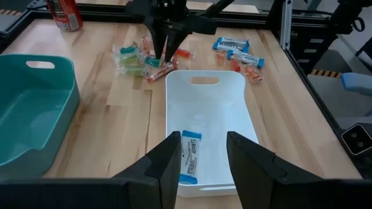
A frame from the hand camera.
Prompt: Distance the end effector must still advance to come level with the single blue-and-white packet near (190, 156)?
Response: 15.4 cm

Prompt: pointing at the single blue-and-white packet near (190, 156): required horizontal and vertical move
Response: Left 0.6 cm, down 11.9 cm

